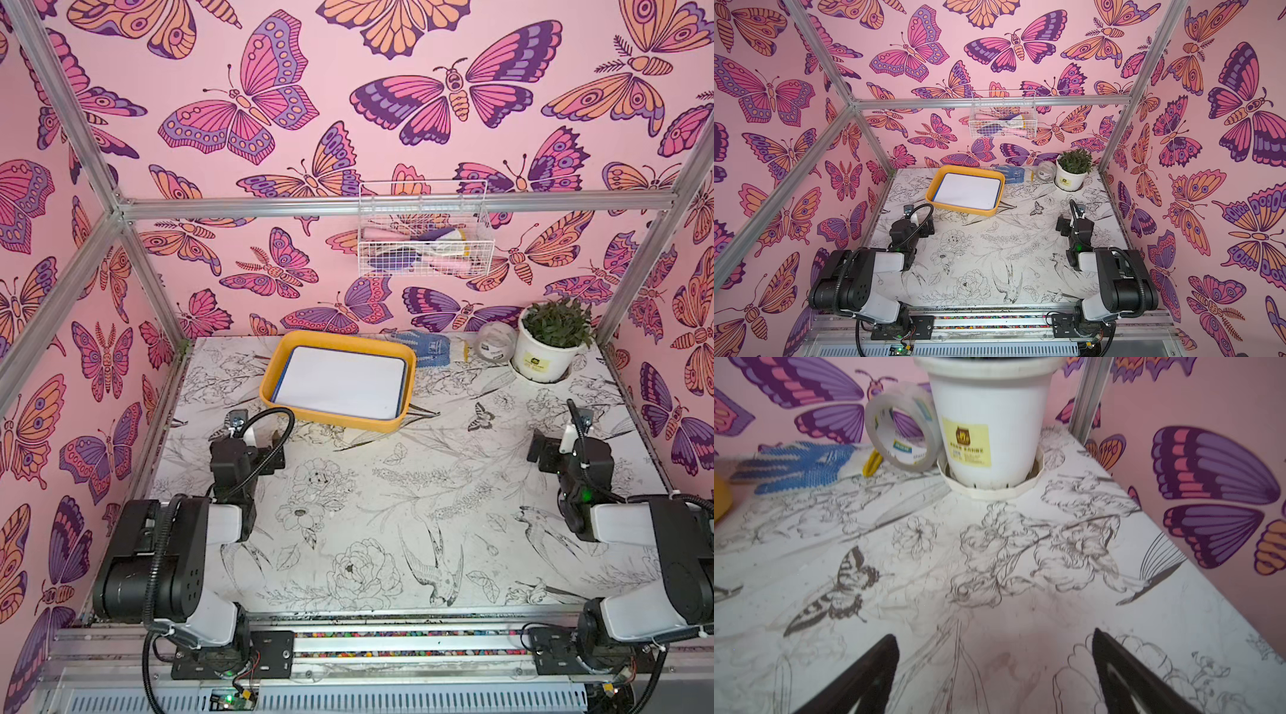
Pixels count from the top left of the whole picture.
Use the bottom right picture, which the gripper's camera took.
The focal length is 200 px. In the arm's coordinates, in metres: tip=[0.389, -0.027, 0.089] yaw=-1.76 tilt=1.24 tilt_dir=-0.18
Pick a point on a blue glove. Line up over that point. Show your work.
Blue glove: at (797, 464)
Where the gripper would land: (997, 682)
Gap right in the picture ~ -0.323 m
Gap up in the picture ~ 0.266 m
Picture right, in the arm's axes = (cos(yaw), sin(yaw)) = (cos(-1.76), sin(-1.76)) = (-0.188, -0.982)
Picture up, in the arm's axes = (-sin(yaw), cos(yaw)) = (0.982, -0.188)
Move = gap right * picture right + gap up * picture up = -0.323 * (-0.188, -0.982) + 0.266 * (0.982, -0.188) = (0.322, 0.267) m
New position = tip + move = (0.389, -0.027) + (0.322, 0.267) = (0.711, 0.240) m
Length of the move = sqrt(0.322**2 + 0.267**2) = 0.418 m
Already lined up (within 0.02 m)? 0.418 >= 0.02, so no
